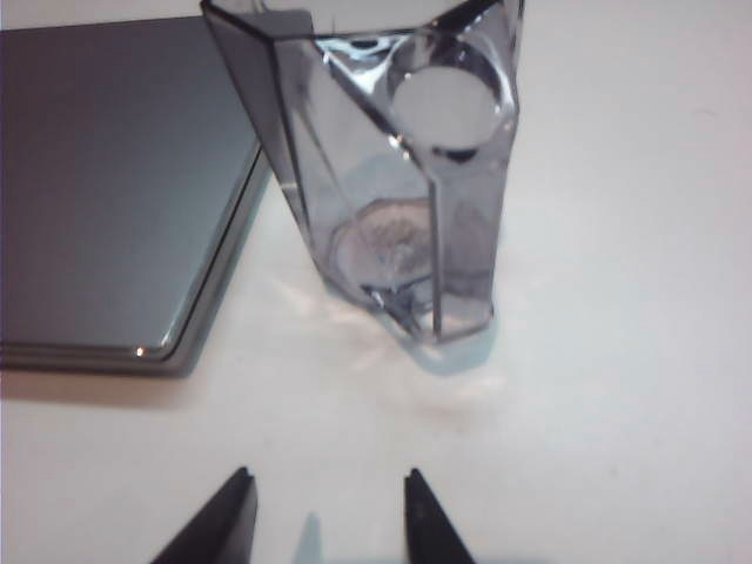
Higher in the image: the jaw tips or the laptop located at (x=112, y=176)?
The laptop located at (x=112, y=176) is higher in the image.
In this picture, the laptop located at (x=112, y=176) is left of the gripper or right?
I'd say left.
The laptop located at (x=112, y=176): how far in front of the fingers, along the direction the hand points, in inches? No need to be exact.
6 in ahead.
